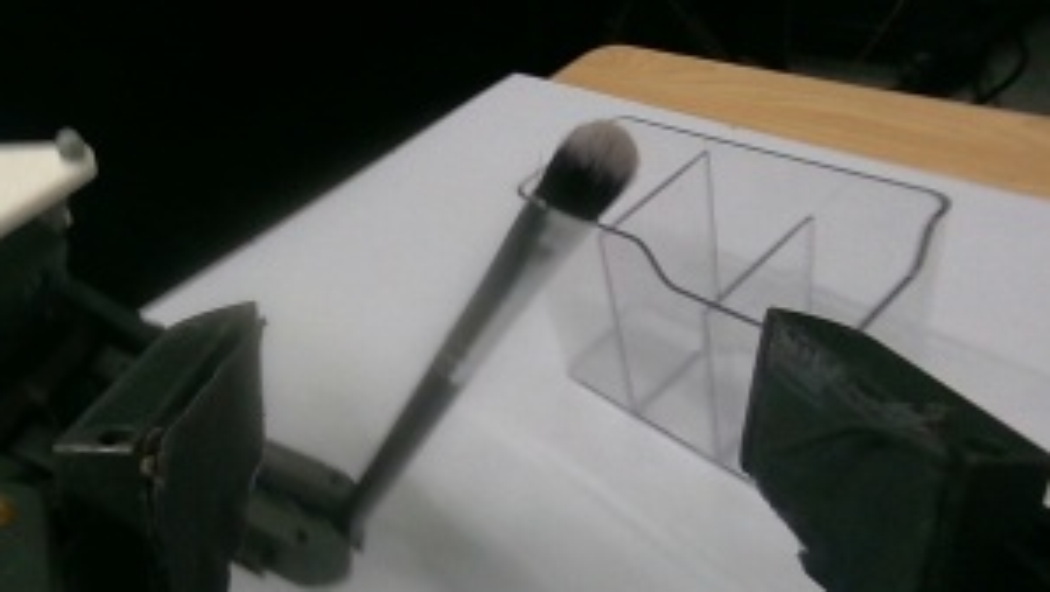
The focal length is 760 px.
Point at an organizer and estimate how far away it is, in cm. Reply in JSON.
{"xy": [747, 225], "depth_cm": 28.3}
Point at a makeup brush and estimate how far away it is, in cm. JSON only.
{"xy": [593, 162], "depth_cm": 9.3}
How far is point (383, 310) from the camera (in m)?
0.42
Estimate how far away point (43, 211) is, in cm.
20.3
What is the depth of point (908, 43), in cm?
141.1
